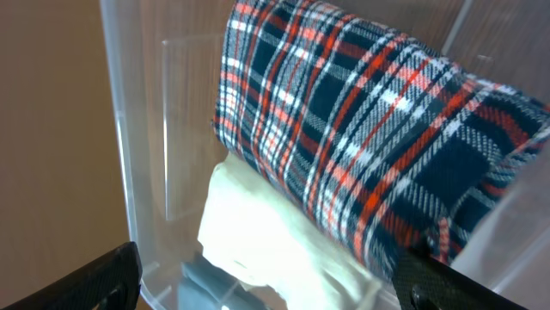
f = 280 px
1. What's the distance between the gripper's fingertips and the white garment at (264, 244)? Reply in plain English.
The white garment at (264, 244) sits 16.7 centimeters from the gripper's fingertips.
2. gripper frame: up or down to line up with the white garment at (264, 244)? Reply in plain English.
For pointing at the white garment at (264, 244), the required vertical shift in the gripper's own frame is down.
